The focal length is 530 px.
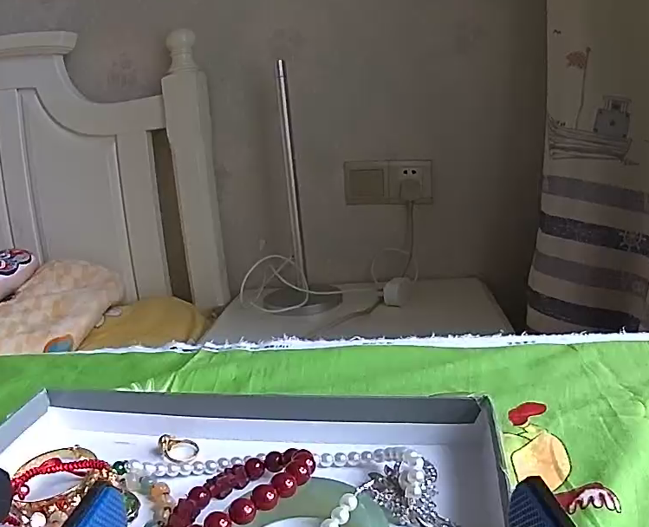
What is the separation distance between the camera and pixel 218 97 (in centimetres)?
105.7

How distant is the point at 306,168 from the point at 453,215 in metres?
0.313

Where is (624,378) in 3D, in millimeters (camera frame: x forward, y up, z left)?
(339, -76, -220)

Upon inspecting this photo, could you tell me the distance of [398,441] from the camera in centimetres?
28.9

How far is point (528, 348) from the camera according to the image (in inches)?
15.84

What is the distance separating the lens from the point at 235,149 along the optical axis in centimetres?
108.1

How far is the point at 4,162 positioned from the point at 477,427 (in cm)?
121.4

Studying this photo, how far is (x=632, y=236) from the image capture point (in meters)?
0.683

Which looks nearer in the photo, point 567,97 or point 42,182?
point 567,97

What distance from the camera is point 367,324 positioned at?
0.874 metres

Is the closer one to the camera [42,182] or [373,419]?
[373,419]

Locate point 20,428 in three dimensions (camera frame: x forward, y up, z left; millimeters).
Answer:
(297, -101, 201)

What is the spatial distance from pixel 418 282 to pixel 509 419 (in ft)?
2.516

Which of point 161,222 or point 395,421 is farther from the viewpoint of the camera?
point 161,222

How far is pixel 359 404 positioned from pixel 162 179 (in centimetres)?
91.2

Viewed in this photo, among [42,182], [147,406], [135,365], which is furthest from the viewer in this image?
[42,182]

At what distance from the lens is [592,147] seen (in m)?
0.703

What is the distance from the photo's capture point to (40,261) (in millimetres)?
1130

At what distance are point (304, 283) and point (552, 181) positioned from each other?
0.506m

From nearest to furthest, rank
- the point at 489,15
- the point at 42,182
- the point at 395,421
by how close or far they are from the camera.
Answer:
the point at 395,421
the point at 489,15
the point at 42,182

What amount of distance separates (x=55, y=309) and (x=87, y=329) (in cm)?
7.5

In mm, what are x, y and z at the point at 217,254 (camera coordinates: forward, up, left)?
(1091, 22, 221)

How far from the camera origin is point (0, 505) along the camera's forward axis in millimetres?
127
